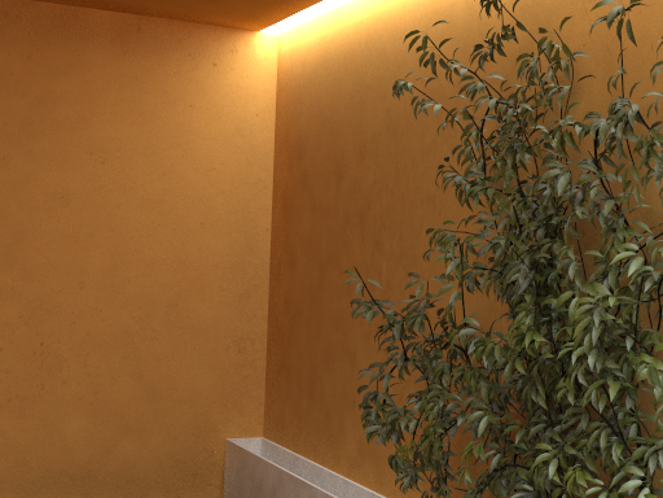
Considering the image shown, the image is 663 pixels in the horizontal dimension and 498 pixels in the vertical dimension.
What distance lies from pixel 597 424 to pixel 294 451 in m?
3.72

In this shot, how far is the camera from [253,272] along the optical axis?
7466 mm

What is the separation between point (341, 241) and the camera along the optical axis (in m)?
6.40

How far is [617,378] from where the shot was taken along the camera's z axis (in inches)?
131

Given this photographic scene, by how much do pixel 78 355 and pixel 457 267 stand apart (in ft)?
12.1

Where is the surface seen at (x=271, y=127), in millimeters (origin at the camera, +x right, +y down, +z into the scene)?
(-379, -775, 7502)

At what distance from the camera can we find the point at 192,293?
732cm

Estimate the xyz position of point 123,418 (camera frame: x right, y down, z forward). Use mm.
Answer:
(-1267, 1040, 7170)

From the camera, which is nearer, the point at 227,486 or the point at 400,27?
the point at 400,27

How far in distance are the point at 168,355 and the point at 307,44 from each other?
2.10 meters

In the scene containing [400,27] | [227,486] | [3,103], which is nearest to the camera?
[400,27]

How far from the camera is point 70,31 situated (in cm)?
704

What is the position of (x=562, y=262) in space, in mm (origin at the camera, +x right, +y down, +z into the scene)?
(714, 41, 3506)

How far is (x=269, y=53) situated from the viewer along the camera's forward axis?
24.6 feet

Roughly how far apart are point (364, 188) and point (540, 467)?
2734 mm

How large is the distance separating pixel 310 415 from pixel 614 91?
129 inches

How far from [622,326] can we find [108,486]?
14.8 feet

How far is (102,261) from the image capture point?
23.4ft

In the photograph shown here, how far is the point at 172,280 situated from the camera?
7276 mm

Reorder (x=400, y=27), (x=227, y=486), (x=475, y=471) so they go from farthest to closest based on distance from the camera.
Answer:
(x=227, y=486) > (x=400, y=27) > (x=475, y=471)

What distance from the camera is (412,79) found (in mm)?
5637

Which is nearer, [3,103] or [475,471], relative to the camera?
[475,471]
